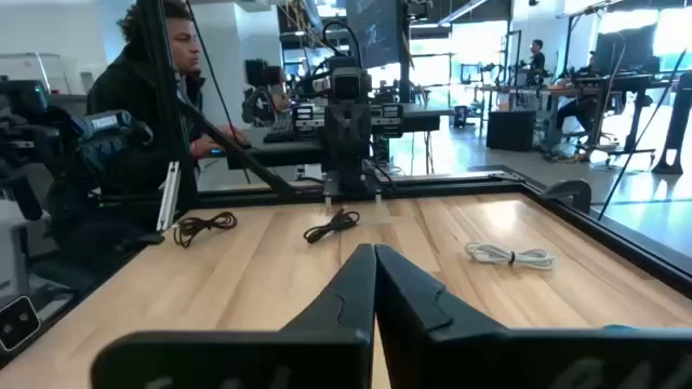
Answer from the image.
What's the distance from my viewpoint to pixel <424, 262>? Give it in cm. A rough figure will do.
49 cm
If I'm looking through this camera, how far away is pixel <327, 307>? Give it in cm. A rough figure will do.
7 cm
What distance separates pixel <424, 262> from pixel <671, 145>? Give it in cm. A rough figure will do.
457 cm
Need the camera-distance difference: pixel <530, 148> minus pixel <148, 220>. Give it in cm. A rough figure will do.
403 cm
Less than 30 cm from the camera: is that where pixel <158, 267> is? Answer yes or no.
no
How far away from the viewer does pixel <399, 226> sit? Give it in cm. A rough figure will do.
62 cm
